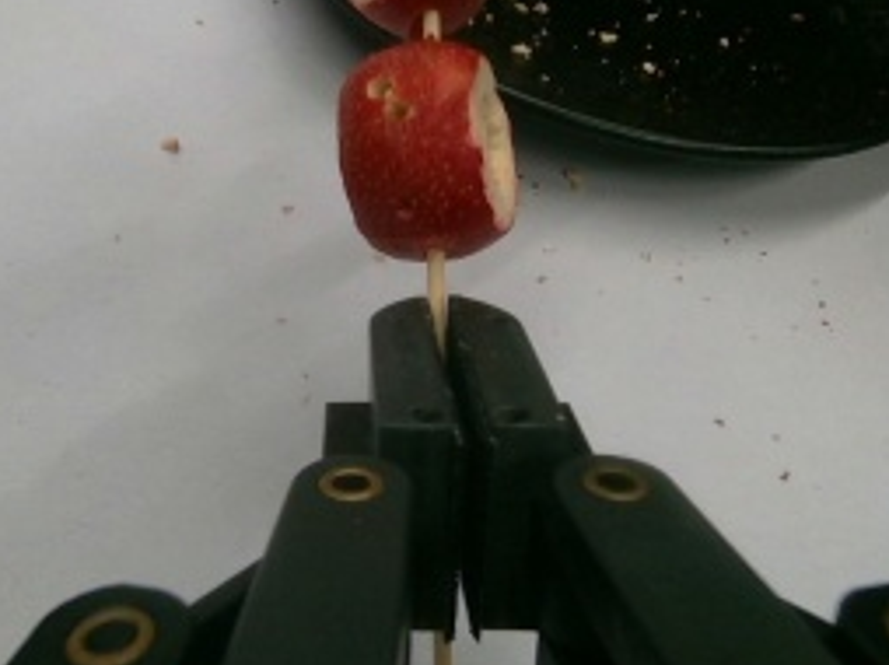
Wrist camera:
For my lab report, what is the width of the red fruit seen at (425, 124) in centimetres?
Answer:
2.1 centimetres
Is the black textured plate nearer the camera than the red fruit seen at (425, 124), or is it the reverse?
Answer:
the red fruit
